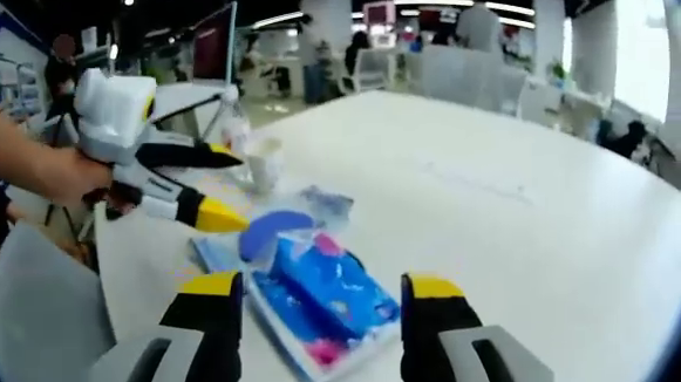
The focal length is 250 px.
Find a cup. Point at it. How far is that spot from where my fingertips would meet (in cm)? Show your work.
Where the fingertips would meet: at (338, 266), depth ≈ 12.8 cm
Cup: at (265, 158), depth ≈ 37.7 cm
Forward = object depth − fingertip depth = 37.7 − 12.8 = 24.9 cm
Right of the fingertips ≈ -9.1 cm
Down from the fingertips ≈ -6.5 cm
Total distance = √(forward² + right² + down²) = √(24.9² + (-9.1)² + (-6.5)²) = 27.3 cm
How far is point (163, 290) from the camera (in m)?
0.240
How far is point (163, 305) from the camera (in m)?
0.220
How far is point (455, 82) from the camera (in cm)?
107.0
